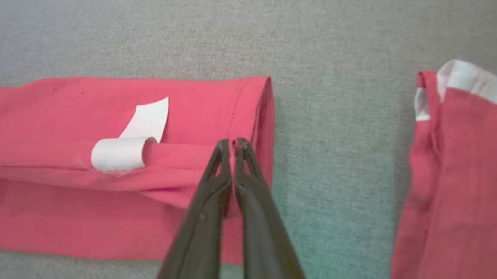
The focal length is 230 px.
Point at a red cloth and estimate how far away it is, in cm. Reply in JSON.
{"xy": [20, 197], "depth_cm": 17.3}
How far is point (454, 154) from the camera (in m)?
0.098
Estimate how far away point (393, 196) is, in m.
0.130
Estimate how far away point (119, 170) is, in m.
0.109
